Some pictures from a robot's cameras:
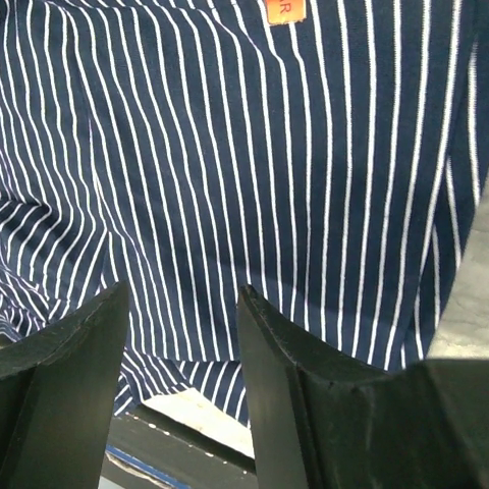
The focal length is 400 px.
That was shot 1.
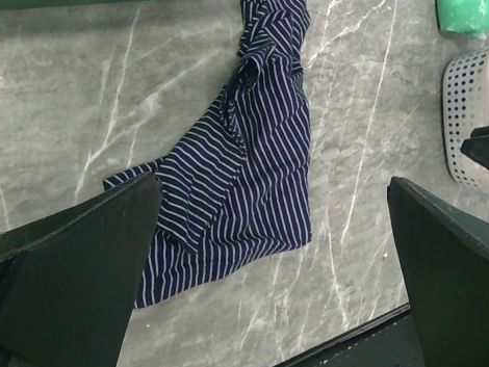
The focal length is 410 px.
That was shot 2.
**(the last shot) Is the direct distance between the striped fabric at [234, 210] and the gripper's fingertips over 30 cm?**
nope

